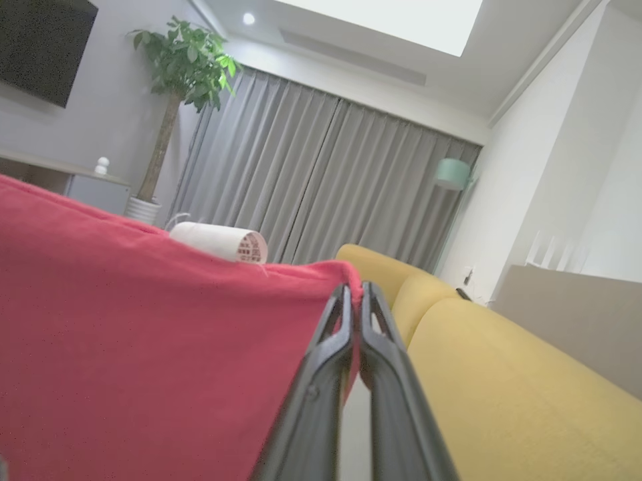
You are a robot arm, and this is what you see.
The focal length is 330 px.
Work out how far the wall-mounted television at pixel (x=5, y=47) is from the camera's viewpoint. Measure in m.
1.92 m

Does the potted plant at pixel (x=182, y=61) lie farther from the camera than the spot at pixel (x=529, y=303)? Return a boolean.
true

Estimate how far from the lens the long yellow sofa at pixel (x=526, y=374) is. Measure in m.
0.47 m

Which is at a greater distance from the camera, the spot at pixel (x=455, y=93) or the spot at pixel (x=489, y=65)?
the spot at pixel (x=455, y=93)

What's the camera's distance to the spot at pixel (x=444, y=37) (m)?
2.46 m

